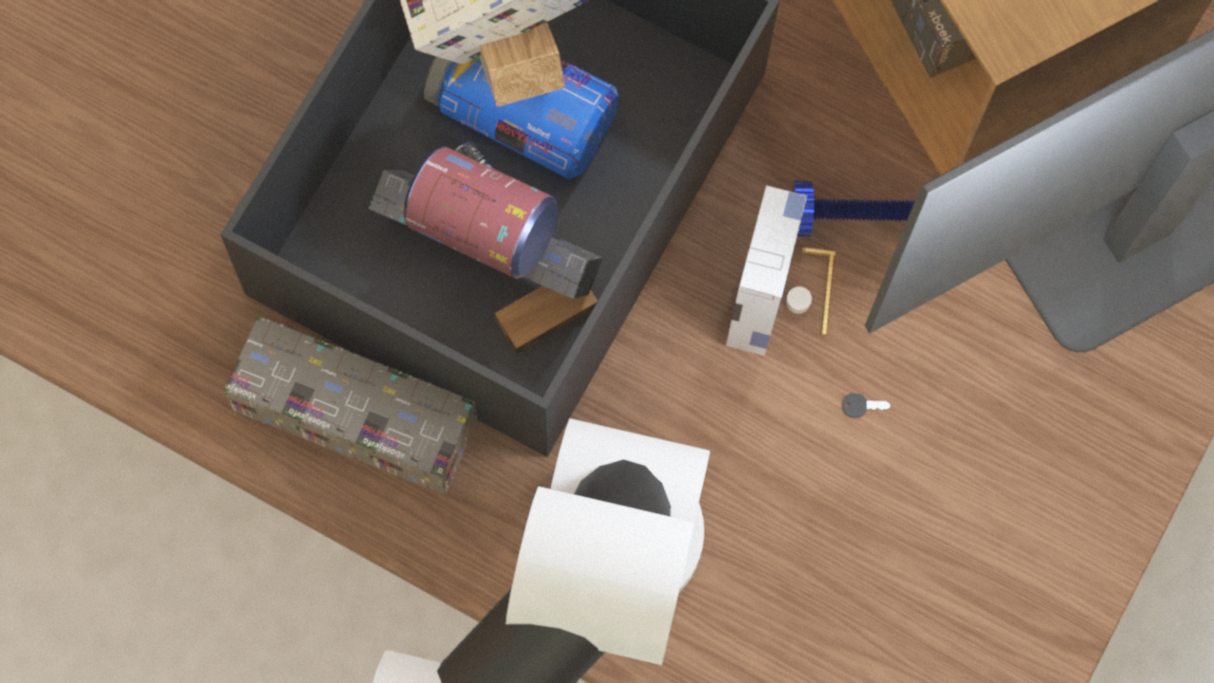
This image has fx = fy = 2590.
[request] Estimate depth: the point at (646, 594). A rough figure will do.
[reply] about 6 feet
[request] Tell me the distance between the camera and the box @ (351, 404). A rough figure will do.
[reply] about 7 feet
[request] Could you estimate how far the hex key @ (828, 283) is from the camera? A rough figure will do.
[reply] about 7 feet
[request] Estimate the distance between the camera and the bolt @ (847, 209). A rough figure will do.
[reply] about 7 feet
